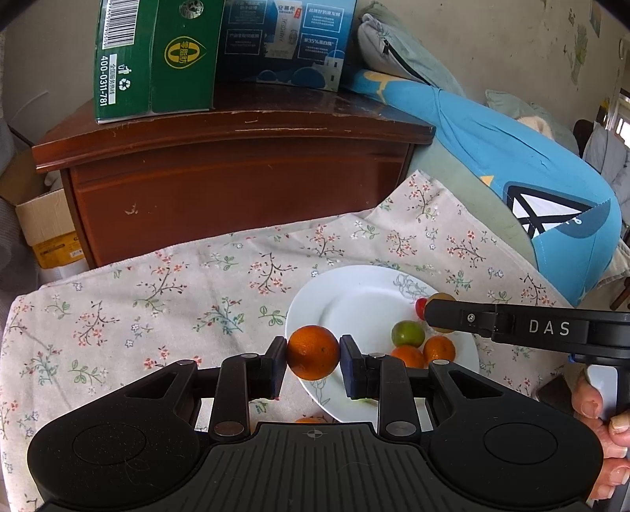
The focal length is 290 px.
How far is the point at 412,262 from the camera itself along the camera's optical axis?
0.393 m

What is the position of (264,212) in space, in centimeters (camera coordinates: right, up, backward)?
(-6.5, 7.4, -35.8)

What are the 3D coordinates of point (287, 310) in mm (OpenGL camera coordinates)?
(-29, -39, -296)

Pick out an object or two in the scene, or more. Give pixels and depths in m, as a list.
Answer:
- blue box (284, 39): 0.391 m
- blue cushion (512, 158): 0.279 m
- small orange fruit (313, 351): 0.143 m
- green milk carton box (154, 59): 0.171 m
- brown wooden cabinet (236, 173): 0.301 m
- white plate (354, 299): 0.319 m

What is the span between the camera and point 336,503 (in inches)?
1.50

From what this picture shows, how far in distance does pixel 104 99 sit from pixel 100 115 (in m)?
0.017

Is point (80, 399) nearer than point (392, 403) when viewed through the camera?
No

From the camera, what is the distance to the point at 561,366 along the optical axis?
26.7cm

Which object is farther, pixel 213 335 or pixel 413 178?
pixel 413 178

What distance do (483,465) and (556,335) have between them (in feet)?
0.288

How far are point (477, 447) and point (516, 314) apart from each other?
3.52 inches

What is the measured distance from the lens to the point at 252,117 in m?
0.249

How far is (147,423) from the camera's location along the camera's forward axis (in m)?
0.055

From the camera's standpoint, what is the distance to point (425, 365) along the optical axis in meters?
0.252

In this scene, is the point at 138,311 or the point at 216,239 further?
the point at 216,239

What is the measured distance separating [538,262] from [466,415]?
12.36 inches

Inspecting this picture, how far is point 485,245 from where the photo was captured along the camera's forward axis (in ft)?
1.085

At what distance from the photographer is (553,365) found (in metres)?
0.274
